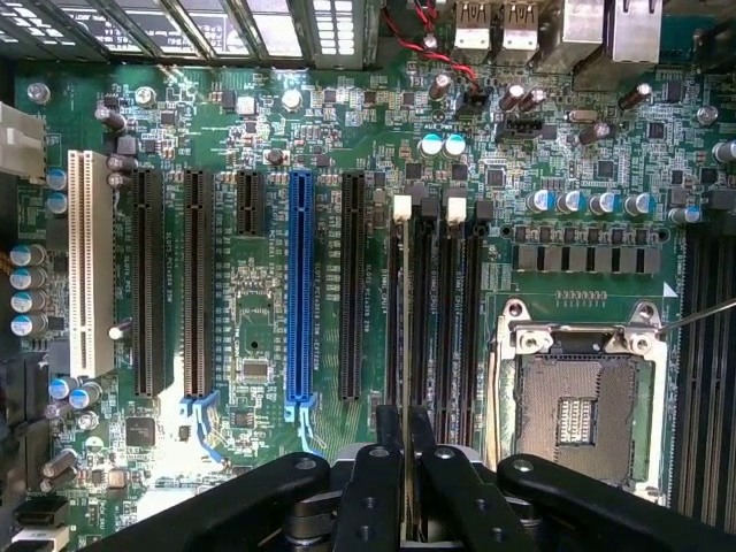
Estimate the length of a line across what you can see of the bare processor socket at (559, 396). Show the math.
True size ≈ 7.4 cm
Opposite edges: (493, 394), (664, 401)
Size in pixels = √((664 - 493)² + (401 - 394)²) = 171 px
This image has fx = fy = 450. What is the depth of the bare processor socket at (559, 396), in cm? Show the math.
Depth = focal length · true size / size in pixels = 450 · 7.4 / 171 = 19.5 cm
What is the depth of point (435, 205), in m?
0.17
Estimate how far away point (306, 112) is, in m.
0.18
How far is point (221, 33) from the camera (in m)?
0.18
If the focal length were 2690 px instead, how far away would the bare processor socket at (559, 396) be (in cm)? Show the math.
Depth = focal length · true size / size in pixels = 2690 · 7.4 / 171 = 116.4 cm
